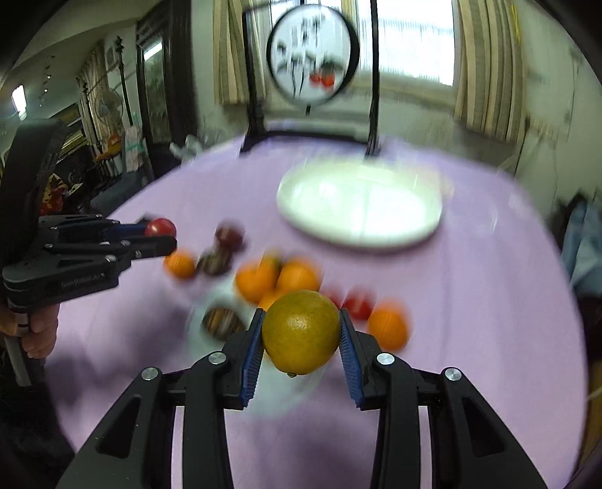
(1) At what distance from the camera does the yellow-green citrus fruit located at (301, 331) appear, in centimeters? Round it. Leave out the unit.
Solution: 10
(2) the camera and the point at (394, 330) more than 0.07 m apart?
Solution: yep
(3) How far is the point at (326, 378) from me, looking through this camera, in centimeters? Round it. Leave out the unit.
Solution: 18
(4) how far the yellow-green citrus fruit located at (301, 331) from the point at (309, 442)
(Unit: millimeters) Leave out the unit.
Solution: 119
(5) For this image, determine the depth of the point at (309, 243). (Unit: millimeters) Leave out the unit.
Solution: 300
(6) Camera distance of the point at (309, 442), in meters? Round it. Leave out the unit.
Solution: 0.14
